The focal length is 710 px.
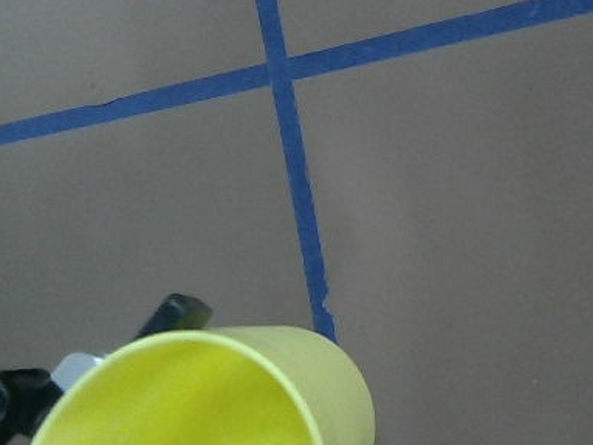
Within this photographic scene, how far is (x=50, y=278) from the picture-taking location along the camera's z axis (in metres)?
0.381

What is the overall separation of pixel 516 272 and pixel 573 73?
0.081 metres

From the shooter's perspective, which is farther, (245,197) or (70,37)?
(70,37)

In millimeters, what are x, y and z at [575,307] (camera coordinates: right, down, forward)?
(109, 33, 276)

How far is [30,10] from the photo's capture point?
361 mm

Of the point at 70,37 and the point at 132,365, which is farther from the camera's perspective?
the point at 70,37

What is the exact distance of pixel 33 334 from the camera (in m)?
0.391

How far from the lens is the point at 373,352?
12.36 inches

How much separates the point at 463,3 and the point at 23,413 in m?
0.210

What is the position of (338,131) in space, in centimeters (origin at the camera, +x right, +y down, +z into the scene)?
(1.8, -3.9, 30.5)

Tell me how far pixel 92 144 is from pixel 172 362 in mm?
192

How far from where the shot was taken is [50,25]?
0.357 metres

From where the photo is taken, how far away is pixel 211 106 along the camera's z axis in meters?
0.328

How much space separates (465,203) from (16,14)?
0.801 ft

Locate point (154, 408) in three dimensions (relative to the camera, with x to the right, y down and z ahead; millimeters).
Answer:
(-39, 51, 204)

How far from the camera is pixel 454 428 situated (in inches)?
11.97

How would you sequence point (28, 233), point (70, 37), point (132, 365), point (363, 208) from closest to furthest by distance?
point (132, 365) < point (363, 208) < point (70, 37) < point (28, 233)

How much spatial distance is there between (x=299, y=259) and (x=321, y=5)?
0.112 m

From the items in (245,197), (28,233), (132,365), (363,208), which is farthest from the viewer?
(28,233)

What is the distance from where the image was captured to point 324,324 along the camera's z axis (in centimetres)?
32.2

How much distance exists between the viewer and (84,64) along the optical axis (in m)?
0.353

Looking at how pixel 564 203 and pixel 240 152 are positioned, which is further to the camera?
pixel 240 152

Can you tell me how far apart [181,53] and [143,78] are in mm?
24
